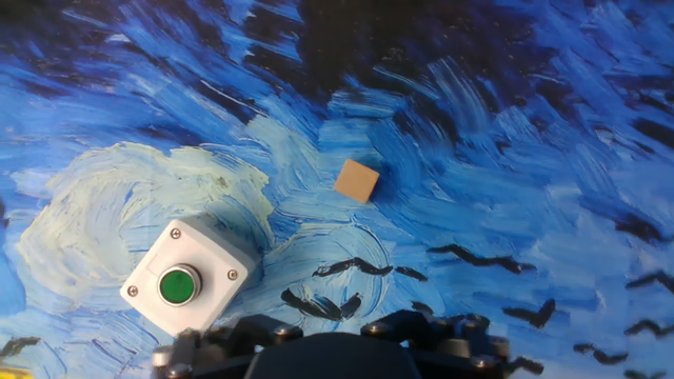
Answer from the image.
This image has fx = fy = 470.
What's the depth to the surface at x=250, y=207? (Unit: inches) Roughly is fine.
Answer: 17
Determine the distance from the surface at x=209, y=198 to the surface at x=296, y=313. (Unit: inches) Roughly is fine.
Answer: 5
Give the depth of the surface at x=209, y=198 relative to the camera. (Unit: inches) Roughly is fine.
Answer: 17
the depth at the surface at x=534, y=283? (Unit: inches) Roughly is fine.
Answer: 16
